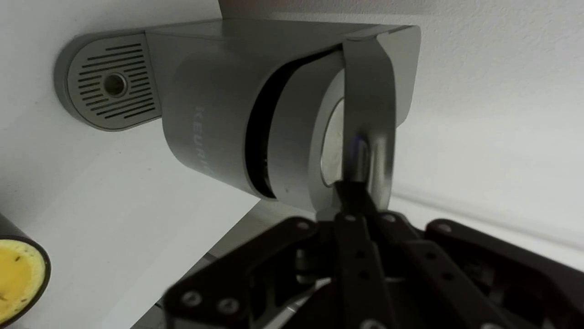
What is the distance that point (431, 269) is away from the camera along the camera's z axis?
91mm

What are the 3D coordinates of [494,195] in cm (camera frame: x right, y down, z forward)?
(39.3, 5.8, 65.1)

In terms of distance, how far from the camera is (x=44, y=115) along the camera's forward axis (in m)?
0.355

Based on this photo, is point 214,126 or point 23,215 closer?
point 214,126

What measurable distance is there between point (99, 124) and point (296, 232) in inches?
13.66

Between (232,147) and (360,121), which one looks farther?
(232,147)

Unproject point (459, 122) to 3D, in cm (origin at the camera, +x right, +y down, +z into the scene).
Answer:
(30.4, -7.8, 61.0)

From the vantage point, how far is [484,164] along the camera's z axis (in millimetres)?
628

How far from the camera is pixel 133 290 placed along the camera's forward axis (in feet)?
1.702

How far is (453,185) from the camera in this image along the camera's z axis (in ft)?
2.256

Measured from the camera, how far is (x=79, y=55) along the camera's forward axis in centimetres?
34.3

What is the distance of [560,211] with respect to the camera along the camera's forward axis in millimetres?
600

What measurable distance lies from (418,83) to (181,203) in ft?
1.529

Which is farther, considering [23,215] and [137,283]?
[137,283]

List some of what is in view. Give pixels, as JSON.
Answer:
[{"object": "rounded lid", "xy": [296, 123]}]

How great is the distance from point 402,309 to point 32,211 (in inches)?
16.81

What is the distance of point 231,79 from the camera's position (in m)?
0.229

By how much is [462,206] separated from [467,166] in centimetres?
10.0
